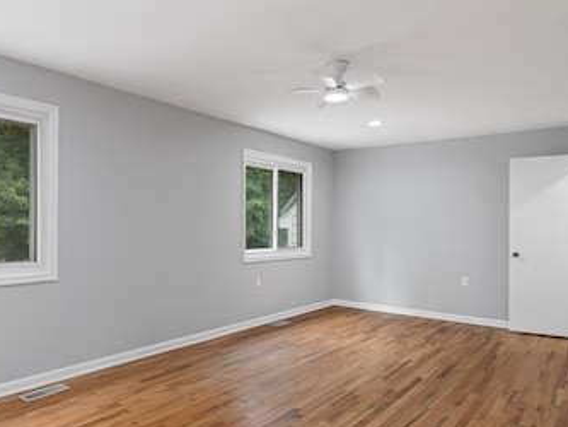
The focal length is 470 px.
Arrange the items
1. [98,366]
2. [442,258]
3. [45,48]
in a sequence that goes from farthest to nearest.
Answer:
[442,258], [98,366], [45,48]

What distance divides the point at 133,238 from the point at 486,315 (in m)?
4.77

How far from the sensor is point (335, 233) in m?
7.79

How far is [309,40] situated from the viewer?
10.7 feet

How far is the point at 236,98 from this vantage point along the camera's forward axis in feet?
15.1

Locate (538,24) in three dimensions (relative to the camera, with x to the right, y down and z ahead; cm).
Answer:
(148, -113, 323)

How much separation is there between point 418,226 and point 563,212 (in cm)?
168

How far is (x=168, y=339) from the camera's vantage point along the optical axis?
4.59 metres

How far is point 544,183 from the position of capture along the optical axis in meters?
6.18

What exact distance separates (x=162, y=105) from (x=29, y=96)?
4.82ft

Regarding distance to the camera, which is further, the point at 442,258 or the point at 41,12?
the point at 442,258

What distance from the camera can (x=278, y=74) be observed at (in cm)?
395

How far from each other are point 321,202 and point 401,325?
7.06 ft

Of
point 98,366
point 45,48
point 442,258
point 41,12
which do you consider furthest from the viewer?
point 442,258

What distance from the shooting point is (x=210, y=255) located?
5.23 metres

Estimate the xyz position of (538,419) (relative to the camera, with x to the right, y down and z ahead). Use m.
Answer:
(1.63, 1.37, 3.47)

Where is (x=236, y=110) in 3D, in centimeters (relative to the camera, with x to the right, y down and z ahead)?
(-55, -110, 507)

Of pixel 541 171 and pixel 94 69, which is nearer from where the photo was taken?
pixel 94 69

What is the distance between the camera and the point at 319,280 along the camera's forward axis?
743cm

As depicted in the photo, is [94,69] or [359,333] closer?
[94,69]

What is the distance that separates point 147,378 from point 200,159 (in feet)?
7.90

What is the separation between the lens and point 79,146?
12.2ft

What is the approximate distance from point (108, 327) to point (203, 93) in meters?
2.32
